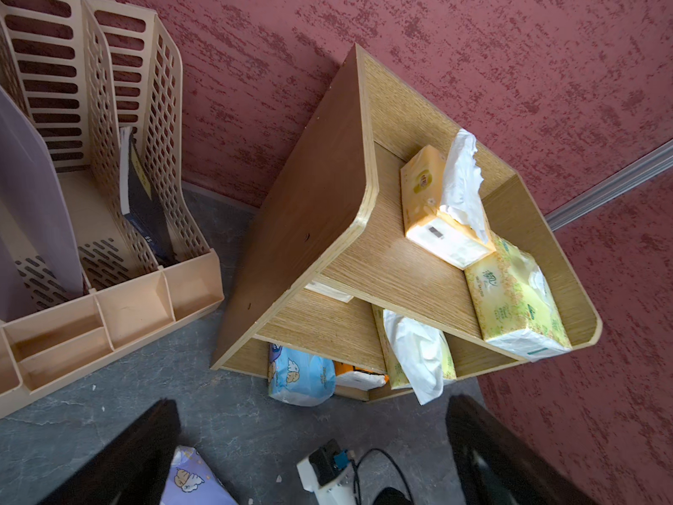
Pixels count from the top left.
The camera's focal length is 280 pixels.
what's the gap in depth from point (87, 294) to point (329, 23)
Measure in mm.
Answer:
66
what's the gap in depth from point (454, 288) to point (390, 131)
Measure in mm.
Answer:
62
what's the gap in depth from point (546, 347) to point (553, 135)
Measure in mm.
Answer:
295
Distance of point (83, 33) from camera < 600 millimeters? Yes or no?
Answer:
yes
